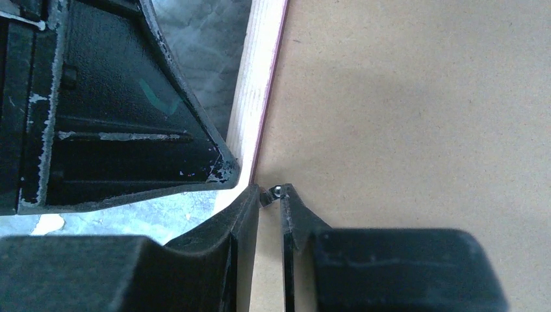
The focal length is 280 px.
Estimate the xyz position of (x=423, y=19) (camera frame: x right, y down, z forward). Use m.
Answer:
(0.072, -0.068, 0.140)

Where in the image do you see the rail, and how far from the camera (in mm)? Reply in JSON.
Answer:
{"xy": [260, 85], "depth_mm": 143}

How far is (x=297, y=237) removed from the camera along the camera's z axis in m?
0.08

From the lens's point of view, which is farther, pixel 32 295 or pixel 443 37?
pixel 443 37

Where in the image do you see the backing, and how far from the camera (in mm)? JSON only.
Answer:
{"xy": [403, 97], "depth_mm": 146}

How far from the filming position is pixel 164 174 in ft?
0.37

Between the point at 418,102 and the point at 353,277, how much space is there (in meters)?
0.14

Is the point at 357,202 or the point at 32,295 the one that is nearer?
the point at 32,295

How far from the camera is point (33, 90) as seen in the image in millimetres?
68

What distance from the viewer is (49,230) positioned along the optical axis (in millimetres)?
172

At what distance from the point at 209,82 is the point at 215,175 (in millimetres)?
56

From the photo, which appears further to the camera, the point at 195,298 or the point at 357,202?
the point at 357,202

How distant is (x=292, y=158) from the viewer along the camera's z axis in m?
0.15

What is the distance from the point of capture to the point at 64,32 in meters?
0.07

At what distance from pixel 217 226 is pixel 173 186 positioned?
0.133ft

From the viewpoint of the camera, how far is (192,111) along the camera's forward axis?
0.11 metres

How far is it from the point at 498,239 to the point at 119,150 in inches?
7.60

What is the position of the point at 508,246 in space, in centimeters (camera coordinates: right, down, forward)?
(12.8, 5.1, 15.6)

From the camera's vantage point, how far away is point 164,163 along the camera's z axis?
0.368ft
